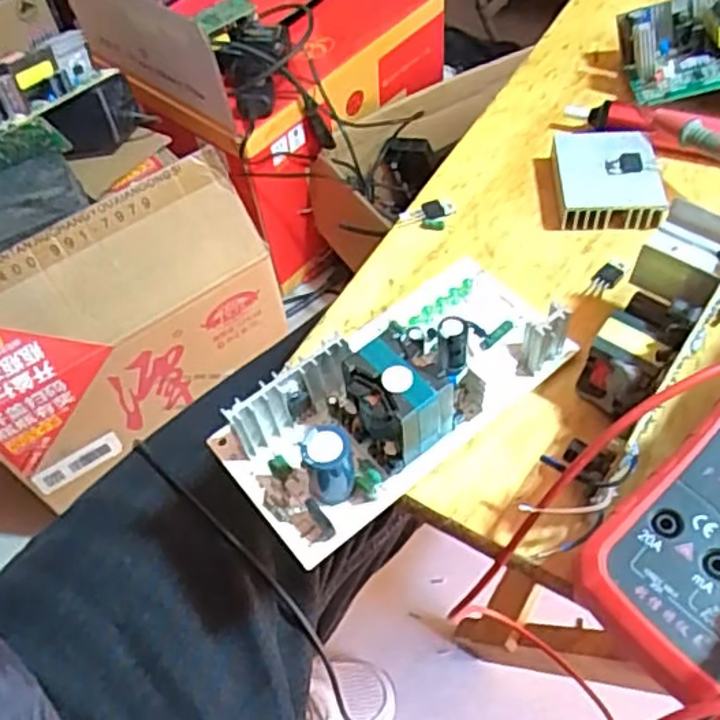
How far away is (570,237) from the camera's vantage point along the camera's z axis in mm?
370

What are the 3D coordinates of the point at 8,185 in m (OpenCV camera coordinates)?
(-0.322, -0.160, 0.696)

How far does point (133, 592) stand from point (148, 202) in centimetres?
41.6

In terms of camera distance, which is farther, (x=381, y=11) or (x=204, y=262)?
(x=381, y=11)

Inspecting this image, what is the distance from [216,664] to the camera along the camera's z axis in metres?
0.354

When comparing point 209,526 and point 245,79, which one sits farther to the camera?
point 245,79

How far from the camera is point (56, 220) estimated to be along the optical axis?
65.9 centimetres

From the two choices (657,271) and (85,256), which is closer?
(657,271)

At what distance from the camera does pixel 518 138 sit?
414 mm

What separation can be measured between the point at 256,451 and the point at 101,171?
0.673 meters

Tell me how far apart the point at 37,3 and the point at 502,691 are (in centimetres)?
105.6

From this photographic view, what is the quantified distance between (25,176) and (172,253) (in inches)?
5.94

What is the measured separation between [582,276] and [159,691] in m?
0.274

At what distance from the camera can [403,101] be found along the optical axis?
0.988 m

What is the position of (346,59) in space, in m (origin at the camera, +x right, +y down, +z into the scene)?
(-0.017, -0.382, 0.960)

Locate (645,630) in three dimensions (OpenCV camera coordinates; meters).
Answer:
(0.087, 0.083, 0.232)

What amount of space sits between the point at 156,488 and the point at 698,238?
27.9cm

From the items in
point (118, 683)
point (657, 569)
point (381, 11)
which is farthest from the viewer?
point (381, 11)

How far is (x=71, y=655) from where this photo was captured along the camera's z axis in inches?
14.00

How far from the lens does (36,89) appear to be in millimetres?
734

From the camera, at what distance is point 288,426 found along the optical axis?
319mm

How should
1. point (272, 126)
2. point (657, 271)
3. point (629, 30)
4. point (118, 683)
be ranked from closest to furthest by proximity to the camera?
1. point (657, 271)
2. point (118, 683)
3. point (629, 30)
4. point (272, 126)

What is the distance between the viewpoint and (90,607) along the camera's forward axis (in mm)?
365
